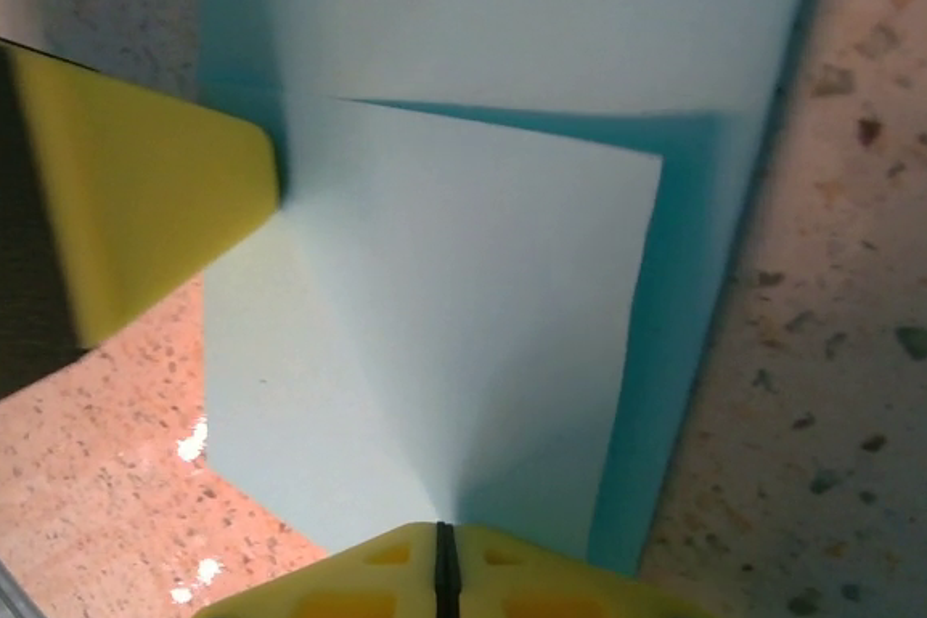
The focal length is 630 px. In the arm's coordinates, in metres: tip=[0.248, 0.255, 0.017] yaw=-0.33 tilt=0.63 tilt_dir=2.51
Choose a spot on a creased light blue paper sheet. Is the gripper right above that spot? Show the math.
Creased light blue paper sheet: at (420, 329)
Spot straight below the gripper: (481, 523)
Gap right in the picture: about -0.011 m
Gap up in the picture: about 0.030 m
Picture right, in the arm's axes = (cos(yaw), sin(yaw)) = (cos(-0.33), sin(-0.33)) = (0.946, -0.324)
Picture up, in the arm's axes = (-sin(yaw), cos(yaw)) = (0.324, 0.946)
Move = gap right * picture right + gap up * picture up = -0.011 * (0.946, -0.324) + 0.030 * (0.324, 0.946) = (-0.001, 0.032) m
Goal = tip + move = (0.248, 0.255) + (-0.001, 0.032) = (0.247, 0.287) m
Length of the move = sqrt((-0.001)^2 + 0.032^2) = 0.032 m
Lined up (within 0.02 m)? 0.032 >= 0.02, so no
